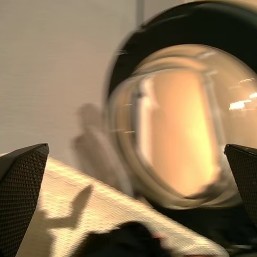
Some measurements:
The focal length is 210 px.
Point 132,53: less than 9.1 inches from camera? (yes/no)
no
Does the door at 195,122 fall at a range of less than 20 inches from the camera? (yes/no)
yes
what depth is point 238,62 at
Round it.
11 inches
